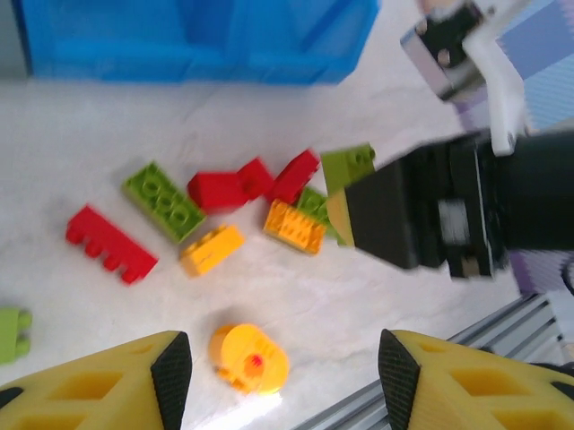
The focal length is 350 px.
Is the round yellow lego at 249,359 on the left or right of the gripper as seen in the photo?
left
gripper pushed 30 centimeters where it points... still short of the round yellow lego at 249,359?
nope
